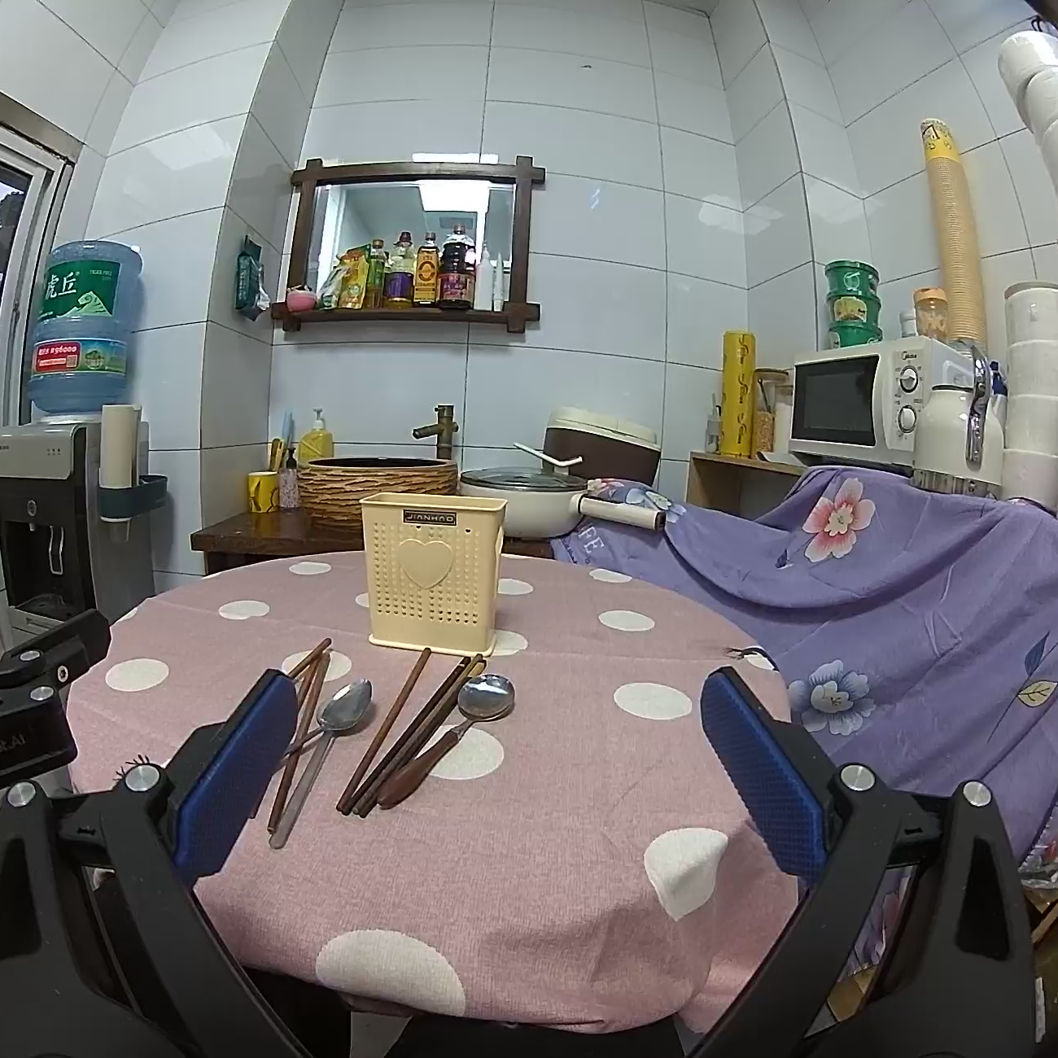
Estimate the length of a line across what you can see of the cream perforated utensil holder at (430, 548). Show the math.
Actual size ≈ 13.3 cm
Edge pixels: (367, 569), (496, 577)
Size in pixels = √((496 - 367)² + (577 - 569)²) = 129 px
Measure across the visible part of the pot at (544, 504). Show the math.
Actual size ≈ 37.5 cm
Edge pixels: (460, 483), (640, 507)
Size in pixels = √((640 - 460)² + (507 - 483)²) = 182 px
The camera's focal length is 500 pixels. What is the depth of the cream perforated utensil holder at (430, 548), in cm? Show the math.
Depth = focal length · actual size / size in pixels = 500 · 13.3 / 129 = 51.6 cm
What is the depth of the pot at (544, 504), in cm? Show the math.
Depth = focal length · actual size / size in pixels = 500 · 37.5 / 182 = 103.0 cm
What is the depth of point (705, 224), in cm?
131.8
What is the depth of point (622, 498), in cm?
100.2
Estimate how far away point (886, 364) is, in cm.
69.7
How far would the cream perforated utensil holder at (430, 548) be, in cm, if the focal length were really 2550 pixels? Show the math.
Depth = focal length · actual size / size in pixels = 2550 · 13.3 / 129 = 262.9 cm
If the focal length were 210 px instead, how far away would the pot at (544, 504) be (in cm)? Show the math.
Depth = focal length · actual size / size in pixels = 210 · 37.5 / 182 = 43.3 cm
